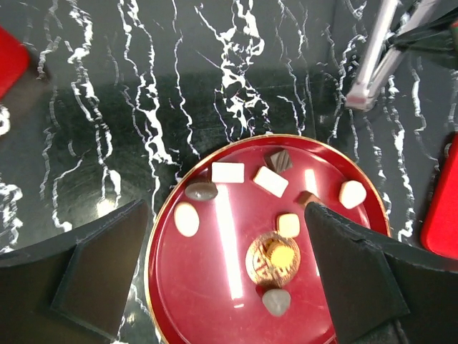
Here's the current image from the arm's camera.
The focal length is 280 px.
**Question:** Suppose the gold emblem seen at x=266, y=275 exactly fills one box and the chocolate seen at x=279, y=161 exactly fills another. Which box holds the chocolate seen at x=279, y=161, the bigger box or the smaller box?
**Answer:** the smaller box

**Question:** When packing a bag, which of the chocolate seen at x=279, y=161 or the gold emblem seen at x=266, y=275 is the bulkier item to fit in?
**Answer:** the gold emblem

**Question:** Which of the gold emblem seen at x=266, y=275 or the chocolate seen at x=279, y=161 would a wiper moving downward from the image's top border reach sooner?
**Answer:** the chocolate

**Question:** Does a band rising from the image's bottom edge touch the gold emblem seen at x=266, y=275 before it touches the chocolate seen at x=279, y=161?
**Answer:** yes

